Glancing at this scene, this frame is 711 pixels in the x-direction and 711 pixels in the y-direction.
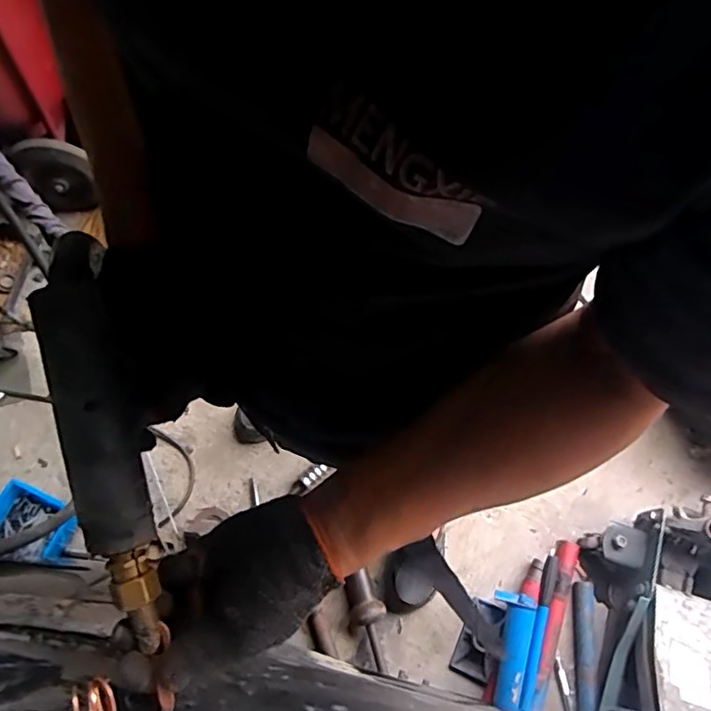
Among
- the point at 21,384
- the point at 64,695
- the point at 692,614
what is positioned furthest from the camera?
the point at 21,384

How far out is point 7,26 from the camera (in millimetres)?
1274

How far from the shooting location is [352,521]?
342mm

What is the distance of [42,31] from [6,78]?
0.138 m

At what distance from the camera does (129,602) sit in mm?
319

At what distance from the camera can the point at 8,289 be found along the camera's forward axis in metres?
1.411

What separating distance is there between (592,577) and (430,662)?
0.435 m

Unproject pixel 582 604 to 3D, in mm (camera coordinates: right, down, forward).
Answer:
(513, 566, 1220)

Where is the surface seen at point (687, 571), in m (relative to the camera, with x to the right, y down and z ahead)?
(0.741, 0.485, 1.214)

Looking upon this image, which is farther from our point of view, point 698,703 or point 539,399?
point 698,703

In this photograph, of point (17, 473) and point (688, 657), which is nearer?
point (688, 657)

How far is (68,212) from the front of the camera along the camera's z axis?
1537 millimetres

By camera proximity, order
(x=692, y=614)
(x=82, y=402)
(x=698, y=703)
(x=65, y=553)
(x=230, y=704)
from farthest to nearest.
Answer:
1. (x=65, y=553)
2. (x=692, y=614)
3. (x=698, y=703)
4. (x=230, y=704)
5. (x=82, y=402)

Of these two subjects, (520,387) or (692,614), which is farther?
(692,614)

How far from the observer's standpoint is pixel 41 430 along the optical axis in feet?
4.473

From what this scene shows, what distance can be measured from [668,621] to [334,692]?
3.224 ft

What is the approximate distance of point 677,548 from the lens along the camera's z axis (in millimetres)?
1246

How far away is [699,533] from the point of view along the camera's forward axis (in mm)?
1154

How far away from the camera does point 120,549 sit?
0.314 meters

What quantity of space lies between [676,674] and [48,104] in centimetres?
188.9

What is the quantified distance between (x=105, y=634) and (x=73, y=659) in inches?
1.14

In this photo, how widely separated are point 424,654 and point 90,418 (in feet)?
3.699

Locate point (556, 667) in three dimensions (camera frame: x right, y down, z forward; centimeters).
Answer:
(44.3, 69.0, 117.8)
